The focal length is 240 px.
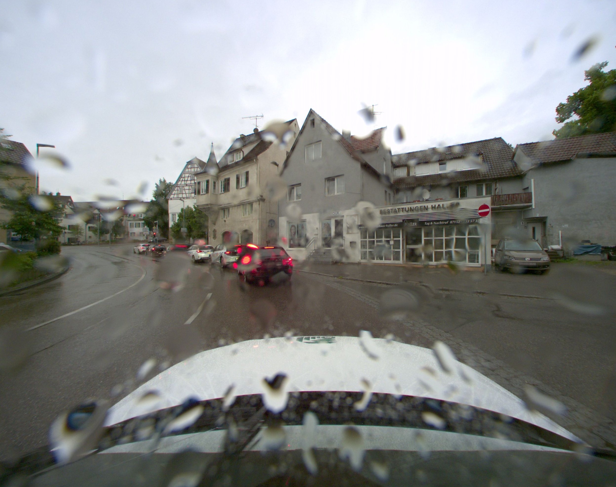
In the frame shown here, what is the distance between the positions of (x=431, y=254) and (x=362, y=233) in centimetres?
438

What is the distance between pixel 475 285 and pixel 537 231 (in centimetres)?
1748

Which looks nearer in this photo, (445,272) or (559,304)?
(559,304)

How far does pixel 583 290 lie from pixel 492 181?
16165 millimetres

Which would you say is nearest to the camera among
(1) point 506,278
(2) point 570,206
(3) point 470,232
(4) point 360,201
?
(1) point 506,278

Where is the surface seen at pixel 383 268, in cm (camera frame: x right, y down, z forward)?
(412, 134, 1284)

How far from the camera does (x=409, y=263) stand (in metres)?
14.5

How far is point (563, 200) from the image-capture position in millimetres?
17451

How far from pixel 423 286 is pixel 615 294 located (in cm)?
571

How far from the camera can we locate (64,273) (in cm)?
1423

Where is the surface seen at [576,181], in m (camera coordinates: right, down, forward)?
(19.64, -4.47, 17.13)

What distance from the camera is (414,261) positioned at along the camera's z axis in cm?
1657

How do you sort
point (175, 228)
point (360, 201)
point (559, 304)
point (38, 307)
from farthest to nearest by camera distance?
point (175, 228) → point (360, 201) → point (38, 307) → point (559, 304)

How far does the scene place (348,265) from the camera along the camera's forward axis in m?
16.7

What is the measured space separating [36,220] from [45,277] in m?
2.88

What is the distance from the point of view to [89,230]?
6755 centimetres

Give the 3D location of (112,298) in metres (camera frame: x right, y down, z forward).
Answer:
(-5.90, 1.64, 7.38)

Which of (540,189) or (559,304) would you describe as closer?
(559,304)

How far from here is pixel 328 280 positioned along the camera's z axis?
959 cm

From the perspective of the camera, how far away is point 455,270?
1212 cm

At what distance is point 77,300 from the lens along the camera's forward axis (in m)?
7.24

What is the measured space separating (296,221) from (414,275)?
1142 centimetres
